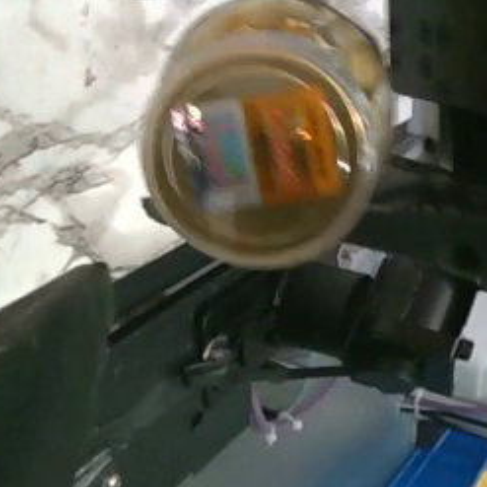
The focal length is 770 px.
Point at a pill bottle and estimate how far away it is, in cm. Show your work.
Pixel: (265, 137)
Opposite edges: (157, 83), (378, 173)
Span in pixels = sqrt((378 - 157)^2 + (173 - 83)^2) = 239 px
True span: about 4.0 cm
Distance from the camera = focal length * true span / span in pixels = 770 * 4.0 / 239 = 12.9 cm
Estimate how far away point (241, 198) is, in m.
0.131
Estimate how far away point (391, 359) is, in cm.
47.6
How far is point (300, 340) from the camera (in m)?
0.529
